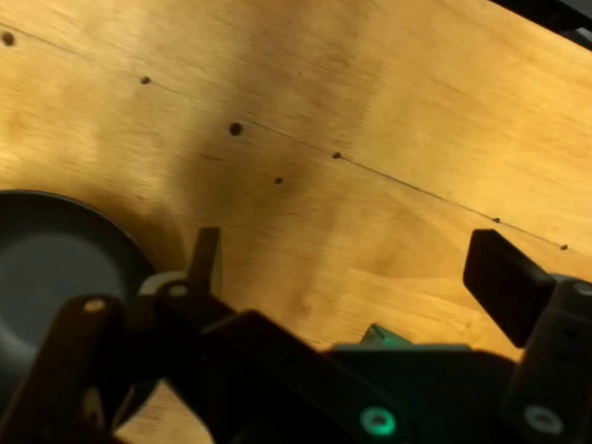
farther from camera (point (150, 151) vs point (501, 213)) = point (501, 213)
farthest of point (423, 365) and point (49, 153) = point (49, 153)
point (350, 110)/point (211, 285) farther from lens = point (350, 110)
